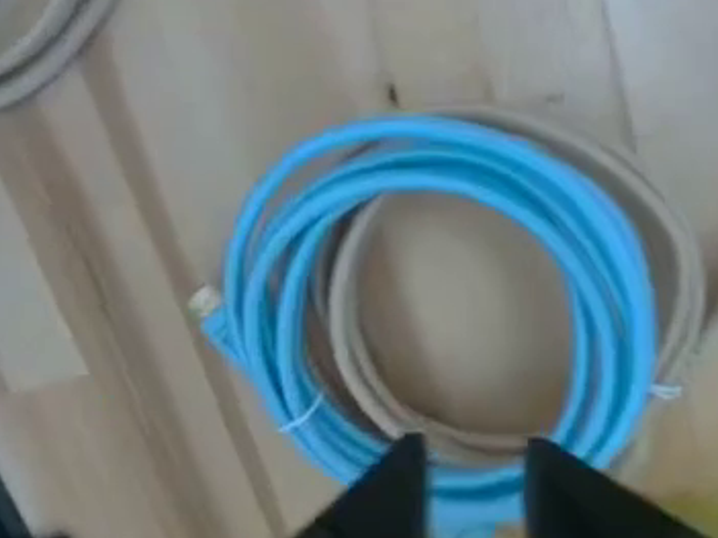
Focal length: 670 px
Input: Is the separation between the beige coil near x=375, y=334 and the tool tip below 0.07 meters? (Y/N)
Output: N
Input: What's the distance between the gripper's fingertips and the blue coil near x=444, y=307 in meters? Roughly is fine. Number only.
Output: 0.14
